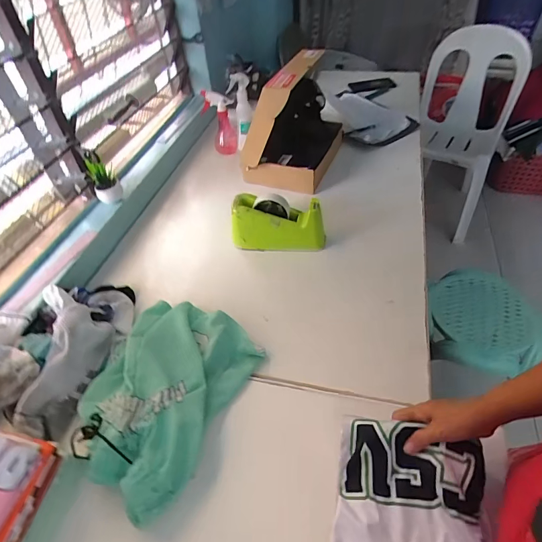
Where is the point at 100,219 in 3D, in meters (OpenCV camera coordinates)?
(-0.413, -0.124, 0.925)

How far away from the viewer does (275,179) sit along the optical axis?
3.389 feet

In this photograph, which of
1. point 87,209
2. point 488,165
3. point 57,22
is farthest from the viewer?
point 488,165

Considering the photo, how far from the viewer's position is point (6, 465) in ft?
1.52

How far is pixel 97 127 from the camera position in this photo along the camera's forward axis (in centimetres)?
112.7

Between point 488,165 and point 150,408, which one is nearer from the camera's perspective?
point 150,408

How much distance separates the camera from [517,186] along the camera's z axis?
72.55 inches

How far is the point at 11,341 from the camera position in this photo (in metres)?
0.65

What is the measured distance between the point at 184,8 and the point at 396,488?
1.45m

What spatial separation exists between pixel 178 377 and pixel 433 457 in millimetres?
378

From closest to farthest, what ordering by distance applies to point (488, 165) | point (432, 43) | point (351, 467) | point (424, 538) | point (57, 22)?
point (424, 538)
point (351, 467)
point (57, 22)
point (488, 165)
point (432, 43)

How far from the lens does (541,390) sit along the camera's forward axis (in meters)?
0.43

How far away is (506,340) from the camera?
947 millimetres

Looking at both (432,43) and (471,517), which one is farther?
(432,43)

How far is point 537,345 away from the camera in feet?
3.11

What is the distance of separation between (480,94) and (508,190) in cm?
48.6

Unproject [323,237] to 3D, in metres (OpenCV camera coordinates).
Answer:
(0.114, -0.072, 0.827)

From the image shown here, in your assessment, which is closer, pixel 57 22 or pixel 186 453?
pixel 186 453

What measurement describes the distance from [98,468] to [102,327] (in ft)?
0.80

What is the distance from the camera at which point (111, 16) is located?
1.27 metres

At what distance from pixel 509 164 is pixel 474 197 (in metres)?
0.32

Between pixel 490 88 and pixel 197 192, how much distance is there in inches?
53.35

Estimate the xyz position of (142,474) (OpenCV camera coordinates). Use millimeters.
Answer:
(-167, 264, 497)
